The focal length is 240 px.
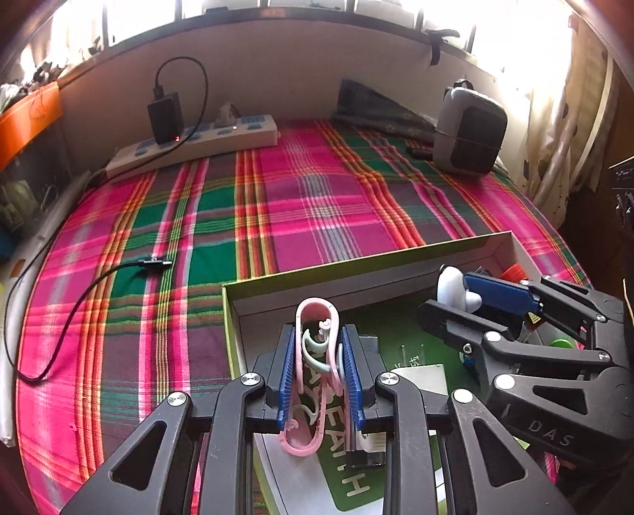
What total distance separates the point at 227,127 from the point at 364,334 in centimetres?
31.2

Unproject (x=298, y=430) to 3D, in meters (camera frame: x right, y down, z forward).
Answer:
(-0.009, 0.079, 0.101)

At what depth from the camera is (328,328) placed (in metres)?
0.11

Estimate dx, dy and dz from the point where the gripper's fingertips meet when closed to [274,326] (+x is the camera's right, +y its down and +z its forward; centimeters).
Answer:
(-2.5, -0.1, 1.3)

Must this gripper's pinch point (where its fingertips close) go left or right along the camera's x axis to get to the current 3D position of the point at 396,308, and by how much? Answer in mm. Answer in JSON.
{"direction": "right", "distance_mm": 54}

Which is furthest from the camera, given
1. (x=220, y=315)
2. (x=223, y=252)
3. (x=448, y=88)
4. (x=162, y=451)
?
(x=448, y=88)

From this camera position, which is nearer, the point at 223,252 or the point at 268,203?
the point at 223,252

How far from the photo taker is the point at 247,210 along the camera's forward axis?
20.8 centimetres

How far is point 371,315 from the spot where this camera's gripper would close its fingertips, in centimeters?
4.2

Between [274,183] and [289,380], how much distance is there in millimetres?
201

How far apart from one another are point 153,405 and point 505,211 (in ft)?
1.41

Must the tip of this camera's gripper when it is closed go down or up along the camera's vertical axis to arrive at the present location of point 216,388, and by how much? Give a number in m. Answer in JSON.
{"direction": "down", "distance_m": 0.032}

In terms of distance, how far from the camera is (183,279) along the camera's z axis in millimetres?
159

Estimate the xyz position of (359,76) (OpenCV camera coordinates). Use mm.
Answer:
(74, -333, 319)

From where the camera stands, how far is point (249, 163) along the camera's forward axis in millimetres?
263

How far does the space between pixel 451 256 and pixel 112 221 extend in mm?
328

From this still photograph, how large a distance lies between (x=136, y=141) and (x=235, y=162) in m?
0.24

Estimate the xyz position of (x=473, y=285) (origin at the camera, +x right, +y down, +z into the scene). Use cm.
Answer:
(10.8, 1.1, 14.3)

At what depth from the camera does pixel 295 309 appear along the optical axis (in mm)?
149

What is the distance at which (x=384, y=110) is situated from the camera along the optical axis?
344mm

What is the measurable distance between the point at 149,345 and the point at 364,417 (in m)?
0.14

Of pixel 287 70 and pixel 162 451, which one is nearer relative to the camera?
pixel 162 451

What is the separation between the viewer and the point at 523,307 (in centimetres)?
11.5

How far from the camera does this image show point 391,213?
0.726 ft

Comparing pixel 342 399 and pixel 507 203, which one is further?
pixel 507 203

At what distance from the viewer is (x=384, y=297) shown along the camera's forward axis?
0.16m

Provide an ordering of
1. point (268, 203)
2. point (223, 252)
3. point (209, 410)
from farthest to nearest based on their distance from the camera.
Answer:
point (268, 203) → point (223, 252) → point (209, 410)
